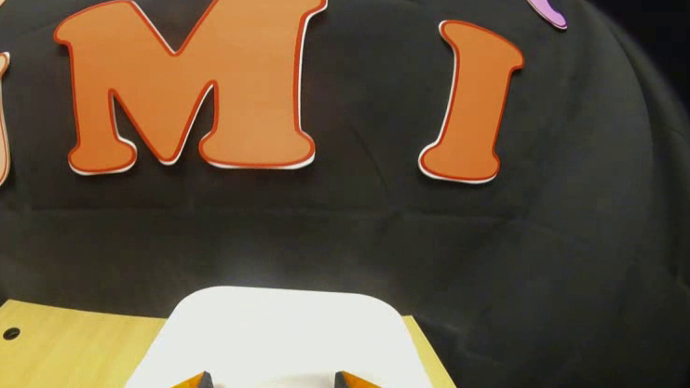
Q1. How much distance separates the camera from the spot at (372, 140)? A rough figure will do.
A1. Estimated at 40 centimeters.

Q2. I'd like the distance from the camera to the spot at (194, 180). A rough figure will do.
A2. The spot at (194, 180) sits about 36 centimeters away.

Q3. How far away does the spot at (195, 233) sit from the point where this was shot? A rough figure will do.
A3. 40 centimeters from the camera.

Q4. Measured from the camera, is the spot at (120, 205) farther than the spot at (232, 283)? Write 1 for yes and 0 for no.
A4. 0

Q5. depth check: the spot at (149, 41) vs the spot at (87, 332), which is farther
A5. The spot at (87, 332).

